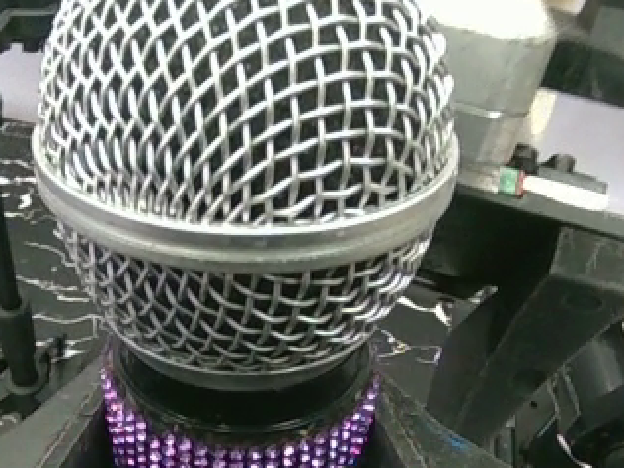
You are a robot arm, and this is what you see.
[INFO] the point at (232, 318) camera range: 8.4cm.
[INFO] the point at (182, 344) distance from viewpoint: 8.8cm.
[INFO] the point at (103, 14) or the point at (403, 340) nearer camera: The point at (103, 14).
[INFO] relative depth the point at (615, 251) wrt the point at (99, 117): 9.6cm.
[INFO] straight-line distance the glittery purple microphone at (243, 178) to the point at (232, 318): 1.6cm.
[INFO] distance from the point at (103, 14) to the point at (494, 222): 12.1cm.
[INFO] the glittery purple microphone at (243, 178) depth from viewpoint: 7.7cm.
